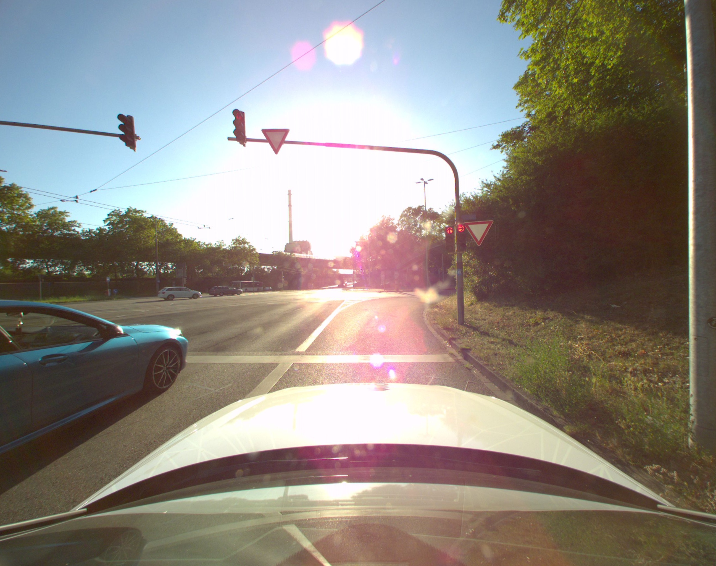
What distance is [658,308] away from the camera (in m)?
5.05

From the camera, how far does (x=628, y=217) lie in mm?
7457

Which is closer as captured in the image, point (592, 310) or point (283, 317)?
point (592, 310)

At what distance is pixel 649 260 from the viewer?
23.9 feet

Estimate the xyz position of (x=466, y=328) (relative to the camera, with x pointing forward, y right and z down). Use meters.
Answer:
(7.58, 2.92, 1.32)

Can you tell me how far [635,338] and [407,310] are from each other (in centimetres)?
941

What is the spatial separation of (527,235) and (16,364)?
11225 mm

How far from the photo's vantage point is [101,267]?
53.9 m

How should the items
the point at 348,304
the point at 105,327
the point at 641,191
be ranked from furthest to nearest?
the point at 348,304
the point at 641,191
the point at 105,327

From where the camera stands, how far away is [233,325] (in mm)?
9891

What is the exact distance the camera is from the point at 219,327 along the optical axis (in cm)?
930

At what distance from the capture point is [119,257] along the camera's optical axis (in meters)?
54.2

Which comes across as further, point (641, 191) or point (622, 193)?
point (641, 191)

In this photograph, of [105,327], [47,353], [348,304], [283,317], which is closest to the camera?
[47,353]

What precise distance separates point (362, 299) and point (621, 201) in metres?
16.1

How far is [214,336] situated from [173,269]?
210 ft

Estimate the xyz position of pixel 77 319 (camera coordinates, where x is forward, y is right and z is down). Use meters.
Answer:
(2.89, -3.08, 0.40)

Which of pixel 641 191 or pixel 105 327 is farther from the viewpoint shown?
pixel 641 191

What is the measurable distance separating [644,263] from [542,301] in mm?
2507

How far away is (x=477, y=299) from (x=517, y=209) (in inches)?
188

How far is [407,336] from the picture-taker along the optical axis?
7344 millimetres

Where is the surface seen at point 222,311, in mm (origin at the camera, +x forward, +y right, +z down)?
(14933, -7845, 1663)

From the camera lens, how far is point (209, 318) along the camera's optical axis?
11.9 m
